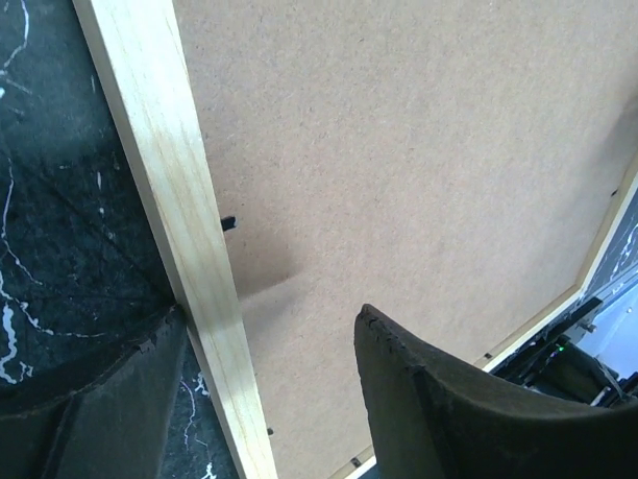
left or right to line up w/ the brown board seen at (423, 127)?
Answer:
Right!
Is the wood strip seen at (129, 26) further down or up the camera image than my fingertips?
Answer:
In the camera image, the wood strip seen at (129, 26) appears further up.
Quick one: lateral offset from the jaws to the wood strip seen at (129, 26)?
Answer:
It comes to 2.7cm left.
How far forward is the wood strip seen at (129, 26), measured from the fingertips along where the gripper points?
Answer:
Looks like 1.1cm.
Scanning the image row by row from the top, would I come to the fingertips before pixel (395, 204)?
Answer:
No.
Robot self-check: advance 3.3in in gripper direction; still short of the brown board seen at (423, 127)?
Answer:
no
